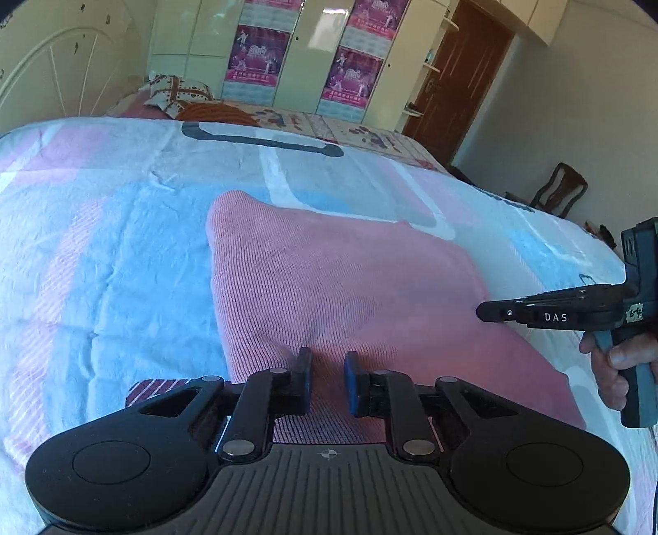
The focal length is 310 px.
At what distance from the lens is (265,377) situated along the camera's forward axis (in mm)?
95

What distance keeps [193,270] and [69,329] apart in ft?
0.327

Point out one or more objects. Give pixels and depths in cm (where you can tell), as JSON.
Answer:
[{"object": "pastel quilt", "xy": [103, 247], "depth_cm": 18.5}, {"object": "pink ribbed garment", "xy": [329, 284]}]

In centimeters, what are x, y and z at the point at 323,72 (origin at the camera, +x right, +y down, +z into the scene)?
(-6.8, -160.4, 191.0)

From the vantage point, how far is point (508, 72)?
96.53 inches

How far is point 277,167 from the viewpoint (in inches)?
13.88

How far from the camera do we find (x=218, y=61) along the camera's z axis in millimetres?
1631

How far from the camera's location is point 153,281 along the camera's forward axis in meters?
0.185

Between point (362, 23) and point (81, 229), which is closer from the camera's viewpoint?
point (81, 229)

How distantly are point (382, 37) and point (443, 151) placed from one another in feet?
5.795

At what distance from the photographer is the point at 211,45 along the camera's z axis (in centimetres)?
152.4

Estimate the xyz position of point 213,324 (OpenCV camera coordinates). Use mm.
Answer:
(-75, 24, 184)

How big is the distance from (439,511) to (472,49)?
3.685 meters

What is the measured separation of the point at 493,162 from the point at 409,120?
105.9 centimetres

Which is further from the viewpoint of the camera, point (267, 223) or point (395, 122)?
point (395, 122)

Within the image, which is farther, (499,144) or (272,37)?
(499,144)

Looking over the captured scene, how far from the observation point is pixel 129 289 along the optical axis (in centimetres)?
17.3

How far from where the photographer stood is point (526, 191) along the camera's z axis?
2558 millimetres
